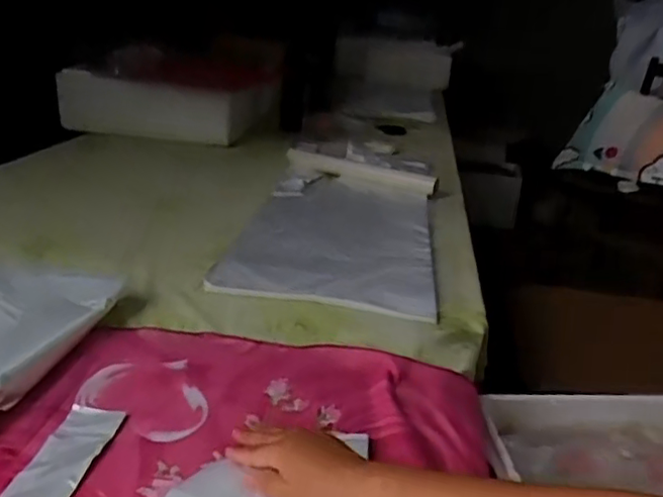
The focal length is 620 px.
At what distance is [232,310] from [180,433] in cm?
21.2

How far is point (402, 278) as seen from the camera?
2.896 feet

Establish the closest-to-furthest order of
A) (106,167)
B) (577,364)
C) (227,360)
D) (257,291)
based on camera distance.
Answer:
(227,360) < (257,291) < (106,167) < (577,364)

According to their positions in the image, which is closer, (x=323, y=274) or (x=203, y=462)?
(x=203, y=462)

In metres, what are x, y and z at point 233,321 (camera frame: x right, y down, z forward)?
(-0.116, 0.087, 0.738)

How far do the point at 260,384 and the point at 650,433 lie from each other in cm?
47.8

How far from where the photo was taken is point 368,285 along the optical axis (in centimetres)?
84.5

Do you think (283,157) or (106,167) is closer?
(106,167)

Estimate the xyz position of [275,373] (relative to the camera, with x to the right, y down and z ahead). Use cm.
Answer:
(-5.8, 12.9, 64.5)

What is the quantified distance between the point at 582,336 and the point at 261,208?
2.461 feet

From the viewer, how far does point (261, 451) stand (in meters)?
0.515

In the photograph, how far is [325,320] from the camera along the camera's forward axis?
758mm

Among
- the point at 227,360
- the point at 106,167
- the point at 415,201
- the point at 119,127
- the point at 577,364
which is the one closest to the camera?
the point at 227,360

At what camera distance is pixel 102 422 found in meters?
0.560

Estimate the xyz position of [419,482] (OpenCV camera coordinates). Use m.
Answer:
(0.060, 0.160, 0.425)

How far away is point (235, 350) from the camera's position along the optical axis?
26.54 inches

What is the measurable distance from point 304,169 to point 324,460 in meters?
0.841

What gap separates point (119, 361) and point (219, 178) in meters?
0.591

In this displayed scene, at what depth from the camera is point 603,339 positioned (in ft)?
4.281

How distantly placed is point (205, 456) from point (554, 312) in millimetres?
957

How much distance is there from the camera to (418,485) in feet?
1.388

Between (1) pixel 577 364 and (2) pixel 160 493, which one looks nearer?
(2) pixel 160 493

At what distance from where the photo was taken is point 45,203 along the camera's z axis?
0.970 meters
